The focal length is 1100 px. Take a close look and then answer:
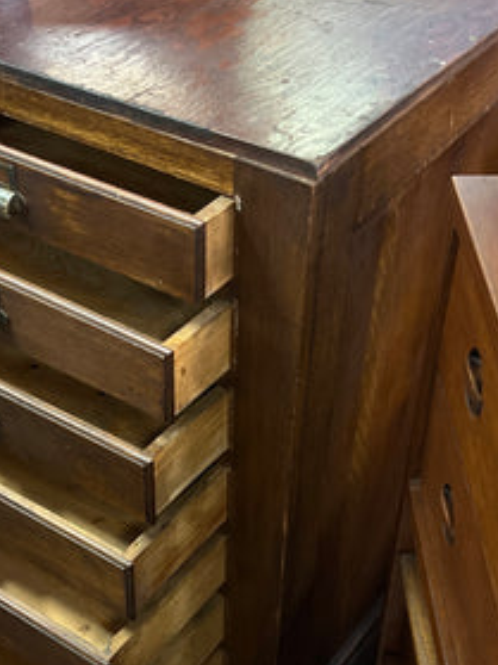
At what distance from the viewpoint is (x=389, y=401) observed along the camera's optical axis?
1158 mm

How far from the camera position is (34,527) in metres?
0.93

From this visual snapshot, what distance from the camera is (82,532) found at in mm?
899

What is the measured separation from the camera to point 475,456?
2.72 ft

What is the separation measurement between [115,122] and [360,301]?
0.26 m

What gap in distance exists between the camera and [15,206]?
0.90 meters

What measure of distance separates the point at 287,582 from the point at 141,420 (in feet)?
0.72

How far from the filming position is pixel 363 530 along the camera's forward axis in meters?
1.26

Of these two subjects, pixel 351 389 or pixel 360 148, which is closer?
pixel 360 148

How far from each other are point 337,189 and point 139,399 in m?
0.22

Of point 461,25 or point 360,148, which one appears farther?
point 461,25

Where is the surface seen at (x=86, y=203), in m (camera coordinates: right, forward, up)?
(-0.13, 0.85, 0.10)

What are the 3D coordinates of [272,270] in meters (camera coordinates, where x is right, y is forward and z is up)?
(0.02, 0.86, 0.05)

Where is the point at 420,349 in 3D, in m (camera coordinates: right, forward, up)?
(0.18, 1.18, -0.02)

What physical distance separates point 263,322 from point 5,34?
0.35 meters

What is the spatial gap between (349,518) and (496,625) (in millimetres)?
416

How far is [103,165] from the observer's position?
108 cm

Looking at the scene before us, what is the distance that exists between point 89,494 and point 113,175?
0.31m

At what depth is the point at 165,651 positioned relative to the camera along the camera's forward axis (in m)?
1.02

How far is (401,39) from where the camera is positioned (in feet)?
3.22

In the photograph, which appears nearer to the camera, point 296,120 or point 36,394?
point 296,120
